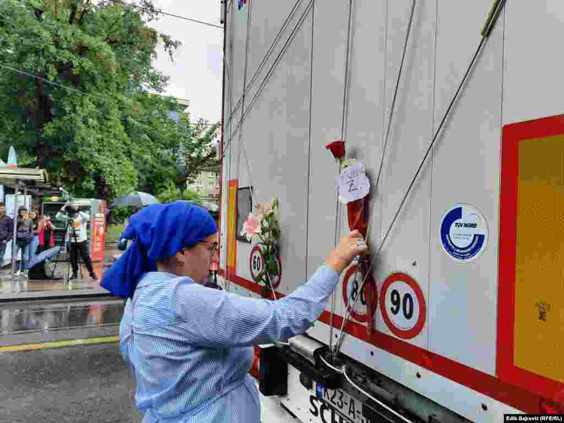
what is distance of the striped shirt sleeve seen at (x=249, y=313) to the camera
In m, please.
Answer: approximately 1.70 m
